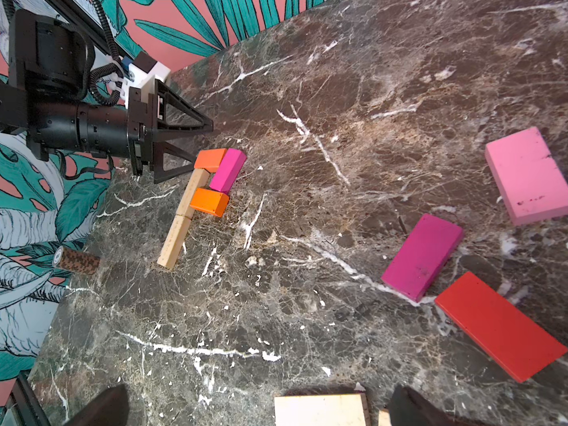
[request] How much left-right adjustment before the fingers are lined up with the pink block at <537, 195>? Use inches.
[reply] Right by 7.3 in.
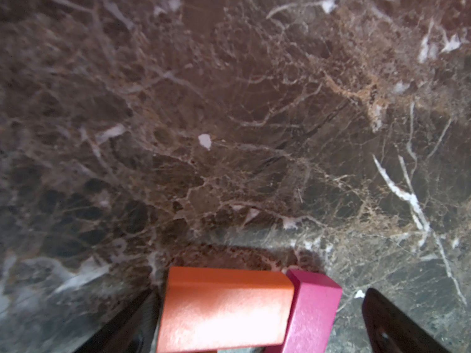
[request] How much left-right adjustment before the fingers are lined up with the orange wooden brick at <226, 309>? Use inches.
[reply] Left by 0.6 in.
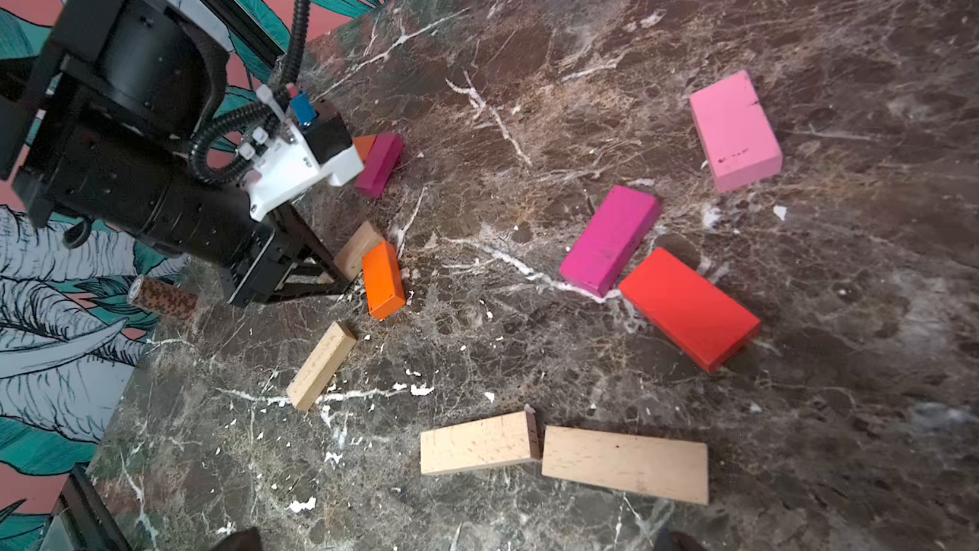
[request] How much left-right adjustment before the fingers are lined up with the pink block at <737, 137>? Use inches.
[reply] Right by 6.0 in.
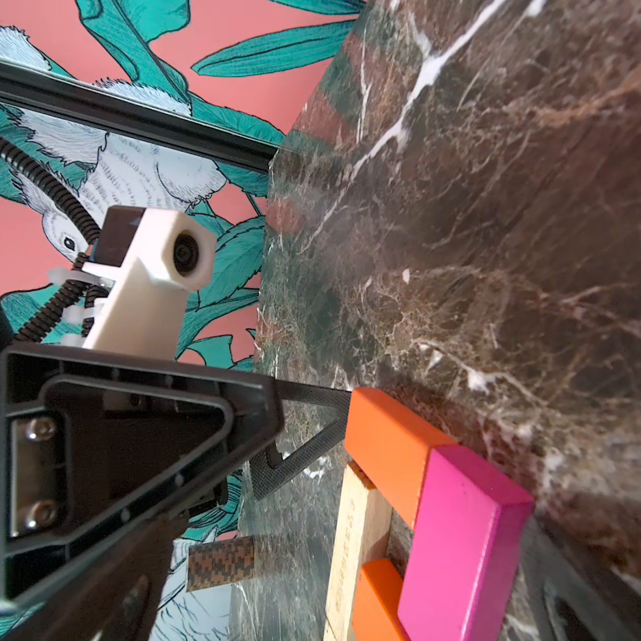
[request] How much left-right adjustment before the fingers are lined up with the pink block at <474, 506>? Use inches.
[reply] Right by 1.4 in.
